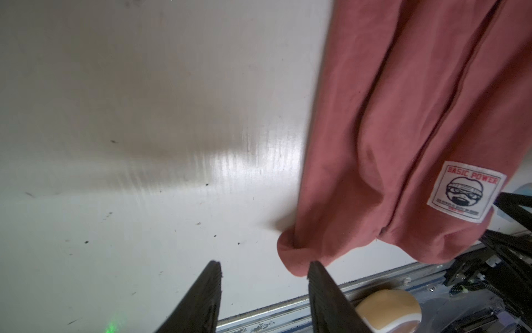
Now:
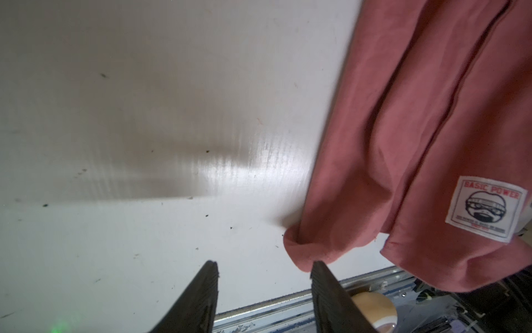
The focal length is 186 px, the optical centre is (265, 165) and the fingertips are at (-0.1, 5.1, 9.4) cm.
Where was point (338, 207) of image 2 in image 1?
[330, 211]
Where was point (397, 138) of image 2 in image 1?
[391, 137]
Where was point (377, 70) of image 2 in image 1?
[358, 71]
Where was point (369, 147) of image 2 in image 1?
[357, 150]
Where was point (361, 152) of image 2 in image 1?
[351, 154]
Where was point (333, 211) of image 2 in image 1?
[325, 215]
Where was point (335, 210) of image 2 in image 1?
[327, 214]
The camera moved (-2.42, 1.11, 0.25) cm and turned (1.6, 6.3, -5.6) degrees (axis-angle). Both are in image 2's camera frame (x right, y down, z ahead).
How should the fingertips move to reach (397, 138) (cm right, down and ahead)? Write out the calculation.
Same point in image 1: (391, 137)
Lens distortion: small
Without the rotation = (391, 137) rotated by (-1.6, -6.3, 5.6) degrees = (365, 155)
Shift in x = 365 − 397 = -32 px
Pixels from centre = 365 − 265 = 100 px
Depth = (focal length × move right − pixels from centre × move ahead) / shift = (186 × (-2.42) − 100 × 0.25) / (-32) = (-450.12 − 25) / (-32) = -475.12 / (-32) = 14.8 cm
Right of the camera ≈ 10.6 cm
Down from the camera ≈ -2.0 cm
From the fingertips = (right, down, depth) − fingertips = (10.6, -2.0, 14.8) − (-0.1, 5.1, 9.4) = (10.7, -7.1, 5.4) cm
Would closing now pinch that exact spot? no
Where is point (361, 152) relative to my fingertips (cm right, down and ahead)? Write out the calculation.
Same point in image 1: (351, 154)
Lens distortion: small
Without the rotation = (351, 154) rotated by (-1.6, -6.3, 5.6) degrees = (328, 167)
Shift in x = 328 − 361 = -33 px
Pixels from centre = 328 − 265 = 63 px
Depth = (focal length × move right − pixels from centre × move ahead) / shift = (186 × (-2.42) − 63 × 0.25) / (-33) = (-450.12 − 15.75) / (-33) = -465.87 / (-33) = 14.1 cm
Right of the camera = (x − centre x) × depth / focal length = (361 − 265) × 14.1 / 186 = 7.3 cm
Down from the camera = (y − centre y) × depth / focal length = (152 − 165) × 14.1 / 186 = -1.0 cm
From the fingertips = (right, down, depth) − fingertips = (7.3, -1.0, 14.1) − (-0.1, 5.1, 9.4) = (7.4, -6.1, 4.7) cm
Would closing now pinch that exact spot? no
